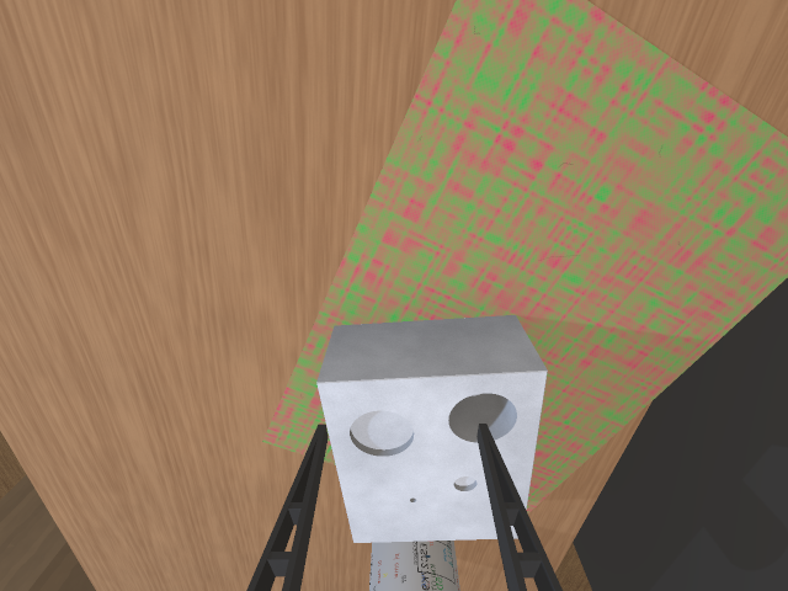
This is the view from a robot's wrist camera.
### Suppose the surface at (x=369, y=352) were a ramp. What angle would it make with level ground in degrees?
90 deg.

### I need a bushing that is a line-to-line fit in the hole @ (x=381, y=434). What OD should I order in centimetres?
3.7cm.

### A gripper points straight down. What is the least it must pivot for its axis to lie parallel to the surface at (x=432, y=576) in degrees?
0 deg.

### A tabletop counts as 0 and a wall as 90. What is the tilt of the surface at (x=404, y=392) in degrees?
0 deg.

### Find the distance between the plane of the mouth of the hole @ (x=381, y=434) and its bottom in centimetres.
0.5cm.

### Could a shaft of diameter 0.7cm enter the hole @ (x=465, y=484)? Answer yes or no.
Yes.

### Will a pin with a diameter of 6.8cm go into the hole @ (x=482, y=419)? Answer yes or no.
No.

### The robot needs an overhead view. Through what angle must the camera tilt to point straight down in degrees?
27 deg.

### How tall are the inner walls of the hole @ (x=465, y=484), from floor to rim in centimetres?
0.4cm.

